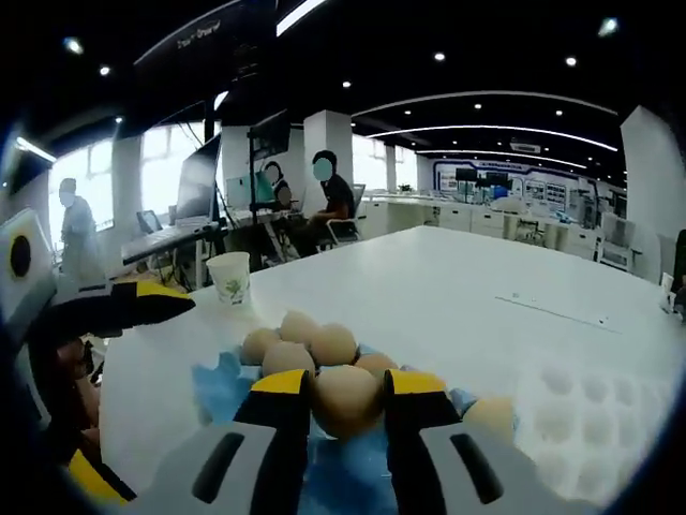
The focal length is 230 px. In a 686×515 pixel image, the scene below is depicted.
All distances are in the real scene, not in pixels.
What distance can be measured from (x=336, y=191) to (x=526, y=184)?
6.125 m

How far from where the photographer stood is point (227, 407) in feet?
0.433

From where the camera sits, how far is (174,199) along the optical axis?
3.132 metres

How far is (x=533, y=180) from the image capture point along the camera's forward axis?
4432mm

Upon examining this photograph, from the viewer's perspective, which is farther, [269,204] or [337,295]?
[269,204]

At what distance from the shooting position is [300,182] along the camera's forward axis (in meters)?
4.821

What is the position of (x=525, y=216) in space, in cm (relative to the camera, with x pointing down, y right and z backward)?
(-56.0, 201.1, -191.3)

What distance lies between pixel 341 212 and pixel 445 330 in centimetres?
176.9

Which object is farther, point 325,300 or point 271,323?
point 325,300

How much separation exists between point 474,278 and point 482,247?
0.298 meters

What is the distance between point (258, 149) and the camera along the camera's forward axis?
147.3 centimetres

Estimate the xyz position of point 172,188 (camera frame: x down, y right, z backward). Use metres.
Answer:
(-1.431, -3.224, -3.056)

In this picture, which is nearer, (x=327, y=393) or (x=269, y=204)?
(x=327, y=393)

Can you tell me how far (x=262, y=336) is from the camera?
180 millimetres

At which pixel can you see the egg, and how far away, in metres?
(345, 399), 0.088 metres

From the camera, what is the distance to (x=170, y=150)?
282.2cm

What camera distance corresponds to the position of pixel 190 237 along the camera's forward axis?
43.0 centimetres

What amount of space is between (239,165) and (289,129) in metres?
3.427
